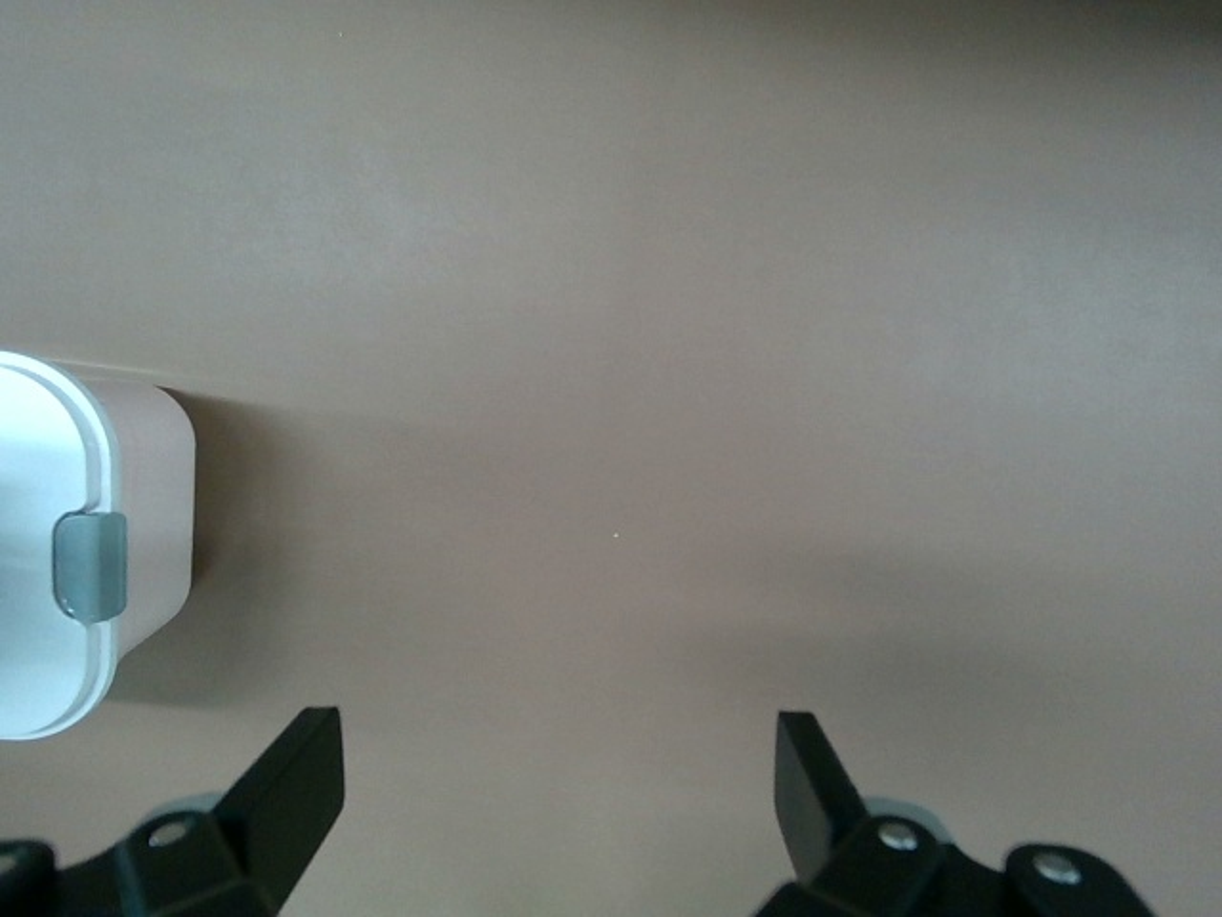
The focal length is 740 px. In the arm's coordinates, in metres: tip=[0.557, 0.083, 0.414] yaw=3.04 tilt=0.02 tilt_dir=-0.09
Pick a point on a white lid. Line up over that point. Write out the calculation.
White lid: at (62, 524)
Going straight down, the gripper lands at: (605, 476)
Offset right in the image ≈ -0.310 m
Offset up in the image ≈ -0.003 m
Image right, in the arm's axes = (cos(yaw), sin(yaw)) = (cos(3.04), sin(3.04)) = (-0.995, 0.101)
Image up, in the arm's axes = (-sin(yaw), cos(yaw)) = (-0.101, -0.995)
Move = offset right × image right + offset up × image up = -0.310 × (-0.995, 0.101) + (-0.003) × (-0.101, -0.995) = (0.309, -0.028) m
Target = tip + move = (0.557, 0.083) + (0.309, -0.028) = (0.866, 0.055) m
Distance to move = √(0.309² + (-0.028)²) = 0.310 m
Lined up already (within 0.02 m)? 0.310 ≥ 0.02, so no
